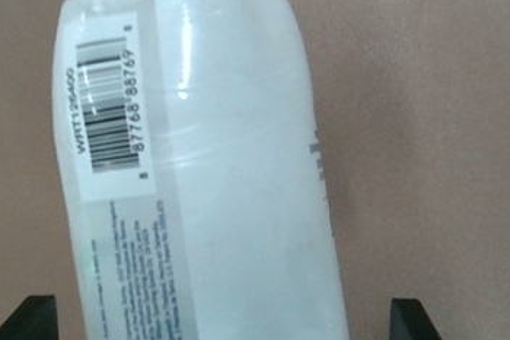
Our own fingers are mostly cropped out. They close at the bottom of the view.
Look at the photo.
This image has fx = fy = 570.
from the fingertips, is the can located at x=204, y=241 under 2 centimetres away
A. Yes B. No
B.
